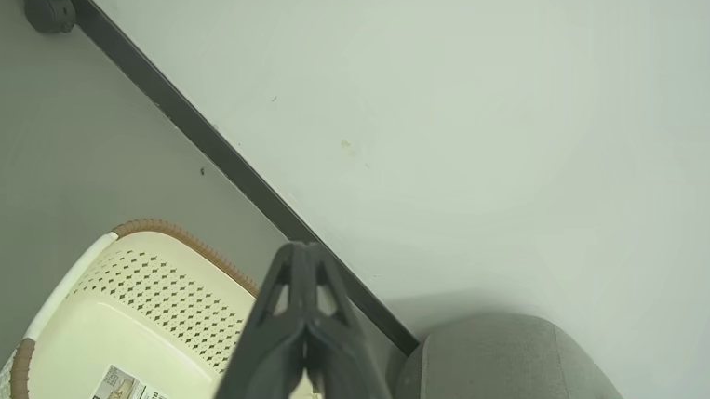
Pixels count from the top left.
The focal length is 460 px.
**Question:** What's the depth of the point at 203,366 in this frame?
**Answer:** roughly 53.9 cm

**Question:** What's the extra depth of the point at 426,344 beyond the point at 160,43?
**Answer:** roughly 18.2 cm

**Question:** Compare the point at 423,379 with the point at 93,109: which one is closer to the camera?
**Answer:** the point at 93,109

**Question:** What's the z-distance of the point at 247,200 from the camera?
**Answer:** roughly 77.1 cm

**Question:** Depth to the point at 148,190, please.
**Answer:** roughly 61.2 cm

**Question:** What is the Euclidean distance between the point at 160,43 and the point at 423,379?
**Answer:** roughly 67.1 cm

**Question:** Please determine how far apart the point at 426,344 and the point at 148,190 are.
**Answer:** roughly 54.9 cm

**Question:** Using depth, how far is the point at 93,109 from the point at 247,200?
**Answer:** roughly 27.7 cm

